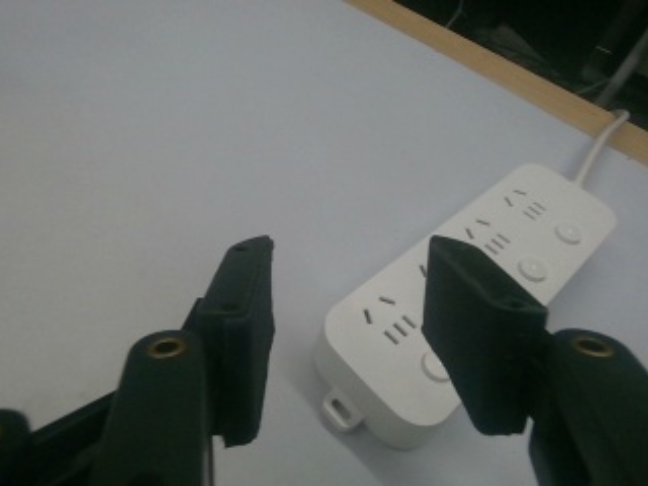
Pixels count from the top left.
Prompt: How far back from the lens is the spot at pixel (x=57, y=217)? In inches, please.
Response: 9.8 in

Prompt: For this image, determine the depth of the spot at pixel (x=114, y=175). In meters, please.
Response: 0.276 m

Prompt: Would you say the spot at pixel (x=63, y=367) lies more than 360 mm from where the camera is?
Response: no

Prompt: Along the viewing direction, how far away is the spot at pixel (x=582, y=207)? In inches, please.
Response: 10.8 in

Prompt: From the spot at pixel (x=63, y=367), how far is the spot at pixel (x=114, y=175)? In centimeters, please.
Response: 13.0 cm

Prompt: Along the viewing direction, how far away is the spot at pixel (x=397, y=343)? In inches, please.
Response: 7.7 in

